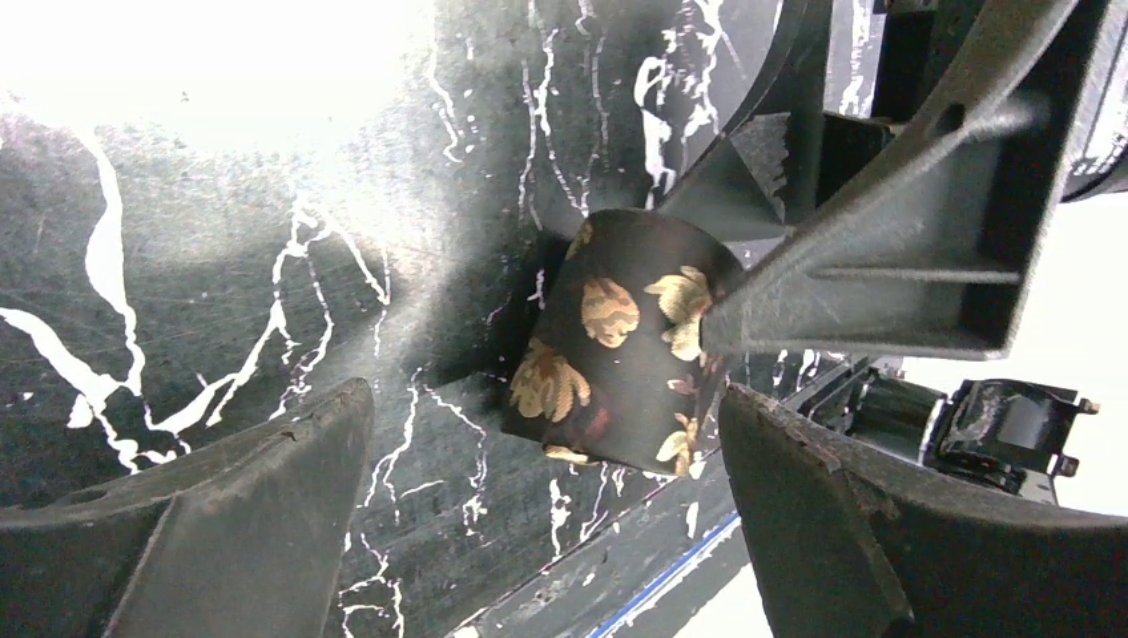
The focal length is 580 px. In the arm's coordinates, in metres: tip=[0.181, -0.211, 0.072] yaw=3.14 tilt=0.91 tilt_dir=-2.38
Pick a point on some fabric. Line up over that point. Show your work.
Fabric: at (616, 379)
Spot straight below the gripper: (423, 339)
Offset right in the picture ≈ 0.032 m
Offset up in the picture ≈ -0.006 m
Picture right, in the arm's axes = (cos(yaw), sin(yaw)) = (cos(3.14), sin(3.14)) = (-1.000, 0.002)
Picture up, in the arm's axes = (-sin(yaw), cos(yaw)) = (-0.002, -1.000)
Move = offset right × picture right + offset up × picture up = 0.032 × (-1.000, 0.002) + (-0.006) × (-0.002, -1.000) = (-0.032, 0.006) m
Target = tip + move = (0.181, -0.211) + (-0.032, 0.006) = (0.149, -0.205) m
Distance to move = √((-0.032)² + 0.006²) = 0.033 m
Lined up before the move (within 0.02 m)? 0.033 ≥ 0.02, so no
